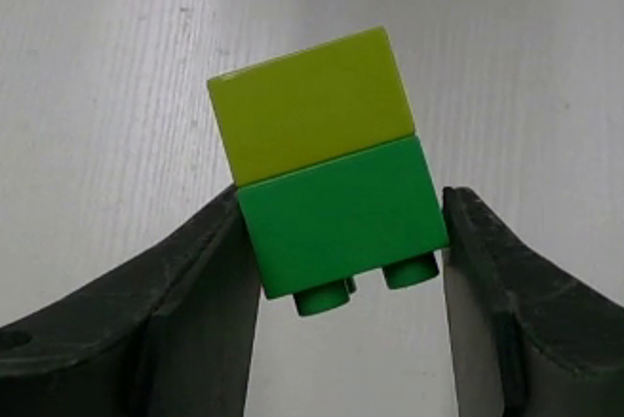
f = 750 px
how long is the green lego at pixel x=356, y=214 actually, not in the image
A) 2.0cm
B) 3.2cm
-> B)
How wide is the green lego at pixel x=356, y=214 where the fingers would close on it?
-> 1.9cm.
